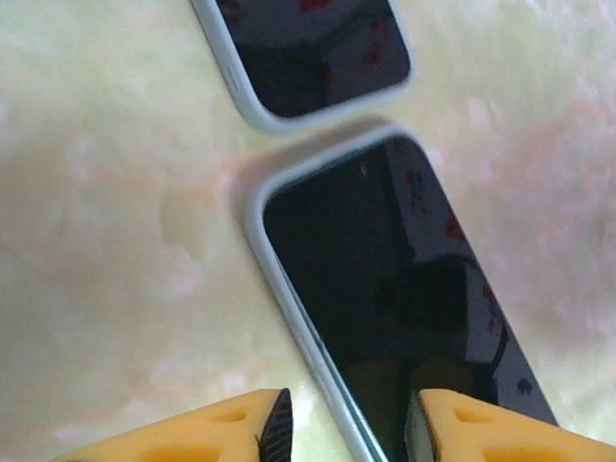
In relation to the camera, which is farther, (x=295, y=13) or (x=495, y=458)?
(x=295, y=13)

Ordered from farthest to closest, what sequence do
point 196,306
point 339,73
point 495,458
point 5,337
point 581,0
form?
point 581,0 > point 339,73 > point 196,306 > point 5,337 > point 495,458

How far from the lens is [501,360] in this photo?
18.5 centimetres

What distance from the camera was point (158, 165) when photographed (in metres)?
0.146

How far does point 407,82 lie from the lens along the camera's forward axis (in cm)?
18.7

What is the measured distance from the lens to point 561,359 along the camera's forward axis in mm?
226

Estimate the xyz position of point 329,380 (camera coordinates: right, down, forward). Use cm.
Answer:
(0.7, 4.4, 15.2)

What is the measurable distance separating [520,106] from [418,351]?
0.459 feet

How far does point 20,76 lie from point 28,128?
0.014 metres

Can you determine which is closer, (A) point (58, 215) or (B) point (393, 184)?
(A) point (58, 215)

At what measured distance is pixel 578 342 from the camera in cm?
23.5

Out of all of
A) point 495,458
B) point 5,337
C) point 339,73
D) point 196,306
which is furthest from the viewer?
point 339,73

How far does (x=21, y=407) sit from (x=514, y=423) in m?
0.108

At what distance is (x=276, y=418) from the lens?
0.258 feet

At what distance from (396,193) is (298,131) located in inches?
1.54

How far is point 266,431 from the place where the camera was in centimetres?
7.3

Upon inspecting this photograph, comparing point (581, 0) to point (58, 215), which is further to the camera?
point (581, 0)

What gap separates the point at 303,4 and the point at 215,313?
0.336 ft

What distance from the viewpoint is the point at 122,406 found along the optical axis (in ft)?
0.434

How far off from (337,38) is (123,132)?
0.077 m

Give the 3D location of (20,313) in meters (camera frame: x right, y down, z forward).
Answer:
(-0.067, 0.019, 0.124)

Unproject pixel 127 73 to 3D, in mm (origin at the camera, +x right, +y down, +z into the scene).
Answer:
(-50, -44, 145)

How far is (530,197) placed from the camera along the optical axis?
9.12 inches
